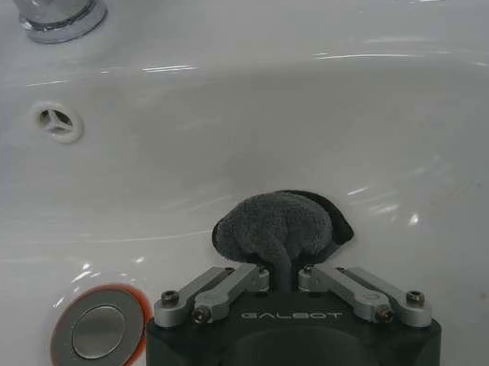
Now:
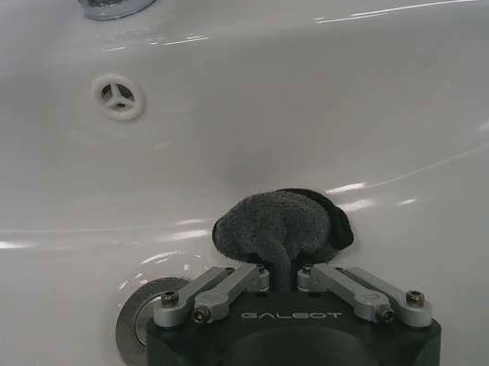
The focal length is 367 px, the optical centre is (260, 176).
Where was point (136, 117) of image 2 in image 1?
[75, 140]
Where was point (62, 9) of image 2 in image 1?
[2, 29]
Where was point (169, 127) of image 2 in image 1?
[109, 151]
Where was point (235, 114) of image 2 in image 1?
[173, 142]
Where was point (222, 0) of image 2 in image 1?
[161, 33]
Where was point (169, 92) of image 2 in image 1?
[108, 120]
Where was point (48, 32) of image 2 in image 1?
out of view
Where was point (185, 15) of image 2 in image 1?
[123, 46]
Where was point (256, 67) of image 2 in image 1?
[192, 101]
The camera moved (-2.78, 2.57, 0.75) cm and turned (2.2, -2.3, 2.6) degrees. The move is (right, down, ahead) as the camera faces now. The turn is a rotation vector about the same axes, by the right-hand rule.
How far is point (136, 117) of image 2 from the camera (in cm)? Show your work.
Match in image 1: (75, 140)
Lens distortion: small
Without the rotation = (75, 140) rotated by (-2.2, 2.3, -2.6) degrees = (92, 163)
Parallax in y = 163 - 117 = 46 px
Pixels from centre = 163 - 176 = -13 px
Depth = (focal length * move down - pixels from centre * move ahead) / parallax = (367 * 2.57 - (-13) * 0.75) / 46 = (943.19 - (-9.75)) / 46 = 952.94 / 46 = 20.7 cm
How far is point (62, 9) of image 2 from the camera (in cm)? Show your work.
Match in image 1: (2, 29)
Lens distortion: small
Without the rotation = (2, 29) rotated by (-2.2, 2.3, -2.6) degrees = (21, 60)
Parallax in y = 60 - 9 = 51 px
Pixels from centre = 60 - 176 = -116 px
Depth = (focal length * move down - pixels from centre * move ahead) / parallax = (367 * 2.57 - (-116) * 0.75) / 51 = (943.19 - (-87)) / 51 = 1030.19 / 51 = 20.2 cm
